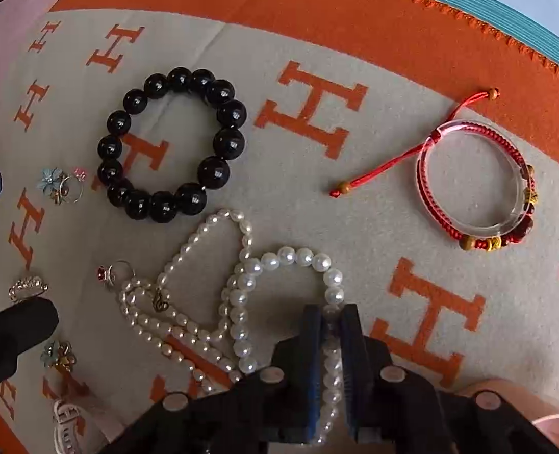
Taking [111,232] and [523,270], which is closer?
[523,270]

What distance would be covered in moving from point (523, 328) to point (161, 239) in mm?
181

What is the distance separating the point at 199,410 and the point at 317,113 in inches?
5.24

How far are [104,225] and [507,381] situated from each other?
0.733 feet

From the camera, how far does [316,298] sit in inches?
5.10

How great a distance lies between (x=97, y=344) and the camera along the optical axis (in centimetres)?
14.7

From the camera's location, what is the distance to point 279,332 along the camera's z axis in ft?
0.43

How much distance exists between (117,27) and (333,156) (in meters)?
0.22

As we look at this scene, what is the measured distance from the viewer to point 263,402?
2.80 inches

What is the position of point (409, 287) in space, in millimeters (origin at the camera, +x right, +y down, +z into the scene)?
(55, 26, 123)

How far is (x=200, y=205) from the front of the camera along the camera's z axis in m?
0.14

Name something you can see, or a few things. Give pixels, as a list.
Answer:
- clear bangle (479, 187)

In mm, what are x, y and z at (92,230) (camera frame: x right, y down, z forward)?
(-110, 1, 158)

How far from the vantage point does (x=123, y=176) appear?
6.26 inches

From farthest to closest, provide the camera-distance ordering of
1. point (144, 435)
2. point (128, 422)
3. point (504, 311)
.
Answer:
point (128, 422) > point (504, 311) > point (144, 435)

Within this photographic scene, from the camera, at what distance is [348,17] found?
153 millimetres

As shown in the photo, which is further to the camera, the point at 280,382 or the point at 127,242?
the point at 127,242

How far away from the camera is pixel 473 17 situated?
139 mm
